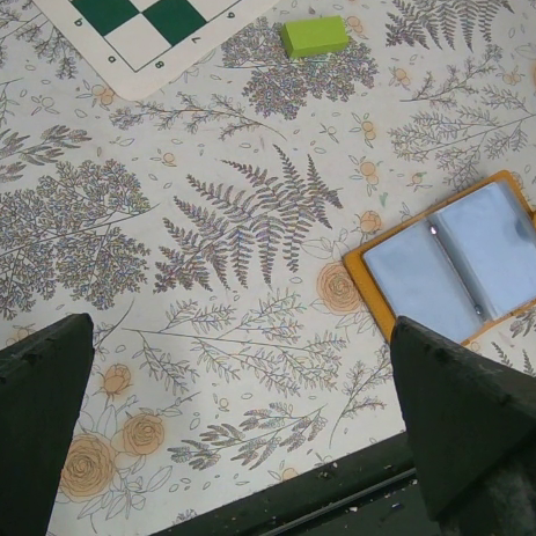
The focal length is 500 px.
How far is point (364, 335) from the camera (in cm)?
36.6
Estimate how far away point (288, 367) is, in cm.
35.1
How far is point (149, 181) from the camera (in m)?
0.357
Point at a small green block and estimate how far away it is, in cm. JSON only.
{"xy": [313, 37], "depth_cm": 39.3}
